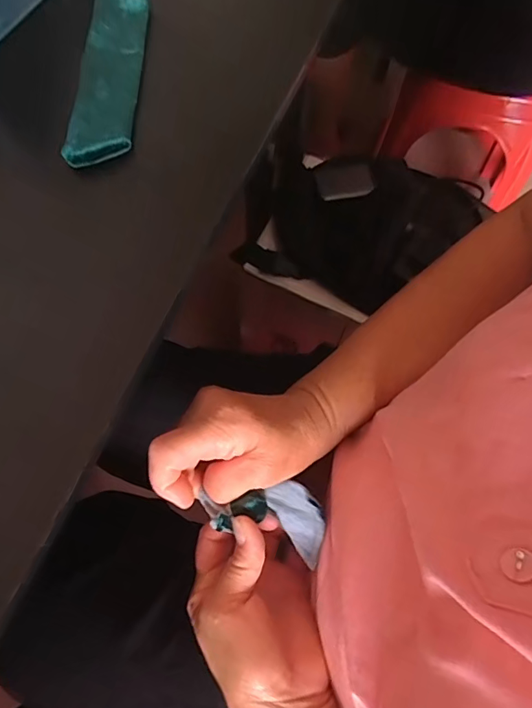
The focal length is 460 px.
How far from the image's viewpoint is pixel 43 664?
0.330m

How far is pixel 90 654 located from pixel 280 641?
0.170 meters

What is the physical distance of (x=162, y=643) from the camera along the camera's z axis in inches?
13.12

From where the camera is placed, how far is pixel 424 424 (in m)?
0.250

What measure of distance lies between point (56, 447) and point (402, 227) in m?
0.502

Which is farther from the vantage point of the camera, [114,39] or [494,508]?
[114,39]

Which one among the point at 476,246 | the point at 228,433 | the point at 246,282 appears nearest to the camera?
the point at 228,433

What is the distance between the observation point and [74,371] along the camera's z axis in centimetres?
29.0

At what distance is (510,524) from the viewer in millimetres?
184

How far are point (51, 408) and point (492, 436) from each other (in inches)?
9.68

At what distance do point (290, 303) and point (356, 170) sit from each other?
0.195m

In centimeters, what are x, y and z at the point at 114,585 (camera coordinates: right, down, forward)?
(-12.2, 18.7, 35.6)

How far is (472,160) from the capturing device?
1.252 m

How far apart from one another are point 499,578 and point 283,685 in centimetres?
14.6

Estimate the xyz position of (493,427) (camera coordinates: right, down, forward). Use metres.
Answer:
(0.100, 0.033, 0.208)

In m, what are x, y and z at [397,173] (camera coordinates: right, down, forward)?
(0.171, -0.235, 0.643)

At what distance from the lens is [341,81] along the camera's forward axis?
1248 mm

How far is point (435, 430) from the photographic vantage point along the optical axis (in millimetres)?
239

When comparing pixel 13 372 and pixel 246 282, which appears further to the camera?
pixel 246 282

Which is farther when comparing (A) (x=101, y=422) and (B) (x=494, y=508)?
(A) (x=101, y=422)

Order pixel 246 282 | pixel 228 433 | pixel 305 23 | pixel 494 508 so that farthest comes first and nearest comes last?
pixel 246 282 → pixel 305 23 → pixel 228 433 → pixel 494 508

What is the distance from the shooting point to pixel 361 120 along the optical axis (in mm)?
1362

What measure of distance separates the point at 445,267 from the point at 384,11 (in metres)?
0.657
